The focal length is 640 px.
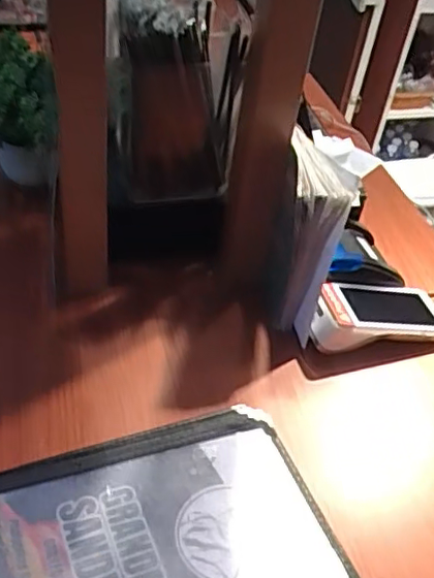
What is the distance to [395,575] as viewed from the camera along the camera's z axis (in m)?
0.58

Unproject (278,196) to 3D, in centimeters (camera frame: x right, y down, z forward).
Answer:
(7.4, -11.1, 77.9)

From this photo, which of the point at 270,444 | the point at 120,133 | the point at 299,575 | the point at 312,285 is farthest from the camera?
the point at 120,133

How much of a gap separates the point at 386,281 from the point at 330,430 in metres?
0.22

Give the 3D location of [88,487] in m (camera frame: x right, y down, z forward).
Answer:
(-0.120, 0.186, 0.586)

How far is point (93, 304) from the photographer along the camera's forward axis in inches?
30.80

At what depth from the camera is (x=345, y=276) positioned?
788 mm

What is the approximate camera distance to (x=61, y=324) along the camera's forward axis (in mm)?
764

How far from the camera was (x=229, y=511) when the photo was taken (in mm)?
583

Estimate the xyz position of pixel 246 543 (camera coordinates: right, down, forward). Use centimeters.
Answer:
(2.6, 22.4, 55.9)

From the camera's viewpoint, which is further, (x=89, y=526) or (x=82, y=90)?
(x=82, y=90)

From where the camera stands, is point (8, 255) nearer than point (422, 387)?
No

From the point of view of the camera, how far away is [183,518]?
22.50 inches

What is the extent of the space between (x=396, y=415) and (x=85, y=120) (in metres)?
0.48

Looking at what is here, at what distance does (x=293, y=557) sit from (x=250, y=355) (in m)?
0.27

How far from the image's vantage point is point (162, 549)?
1.804 feet

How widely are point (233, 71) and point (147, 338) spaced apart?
32.4 cm

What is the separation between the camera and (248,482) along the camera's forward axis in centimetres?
60.5

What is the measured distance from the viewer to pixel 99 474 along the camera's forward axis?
59.6 cm

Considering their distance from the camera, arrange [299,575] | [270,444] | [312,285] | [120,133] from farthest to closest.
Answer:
[120,133] > [312,285] > [270,444] > [299,575]

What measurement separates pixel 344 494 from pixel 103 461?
0.24 metres

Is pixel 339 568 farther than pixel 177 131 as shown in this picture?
No

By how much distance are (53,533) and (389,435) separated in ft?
1.21
